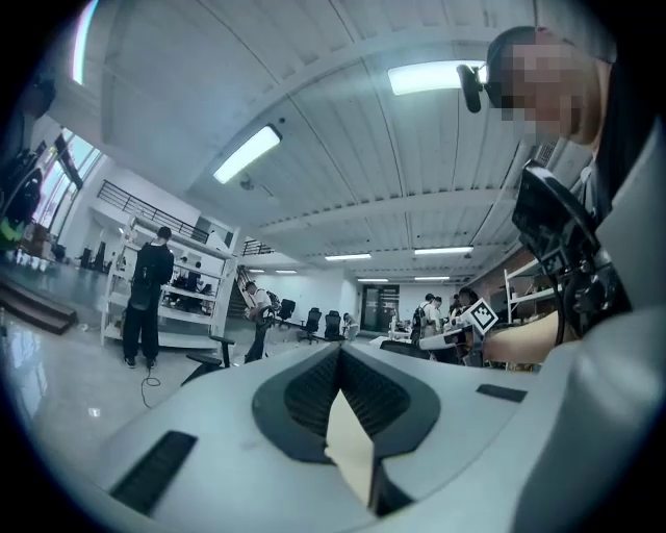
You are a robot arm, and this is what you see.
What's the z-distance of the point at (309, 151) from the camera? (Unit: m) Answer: Looks like 1.638 metres.
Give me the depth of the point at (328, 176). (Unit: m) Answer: The depth is 2.020 metres.
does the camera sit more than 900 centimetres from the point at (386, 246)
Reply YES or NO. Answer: NO
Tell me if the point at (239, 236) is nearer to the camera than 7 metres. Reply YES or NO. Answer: YES
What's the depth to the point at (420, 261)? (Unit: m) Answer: I'd say 4.510 metres.
